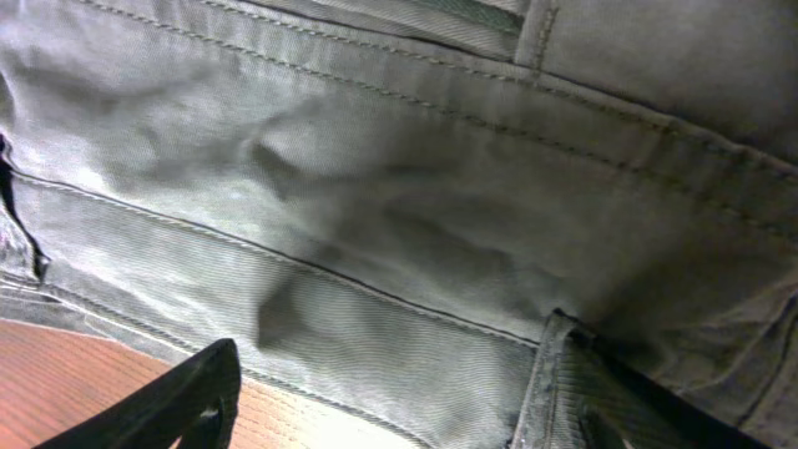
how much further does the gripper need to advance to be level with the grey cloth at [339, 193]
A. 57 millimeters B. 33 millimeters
B
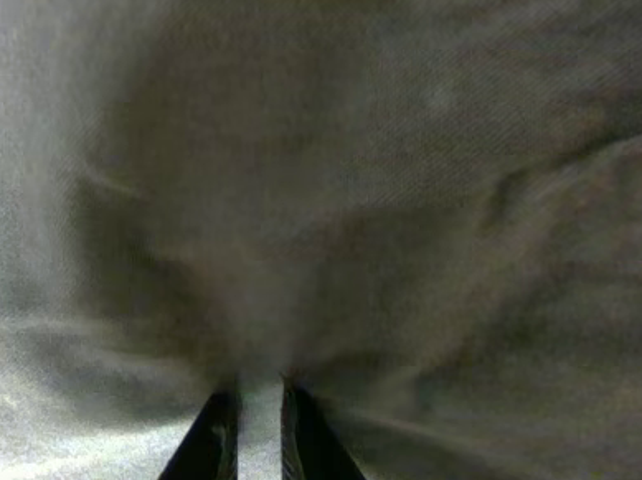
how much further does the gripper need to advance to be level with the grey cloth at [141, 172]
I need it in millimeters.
10 millimeters.
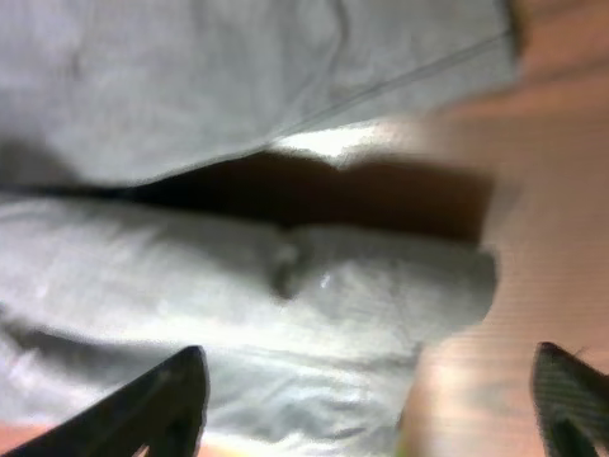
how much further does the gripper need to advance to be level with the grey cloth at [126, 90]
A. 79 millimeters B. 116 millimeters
B
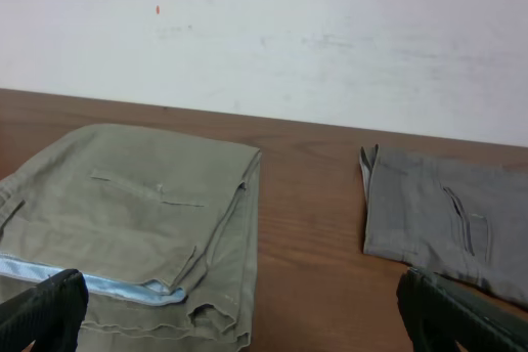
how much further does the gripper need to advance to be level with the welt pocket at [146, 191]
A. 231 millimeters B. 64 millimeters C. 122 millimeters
A
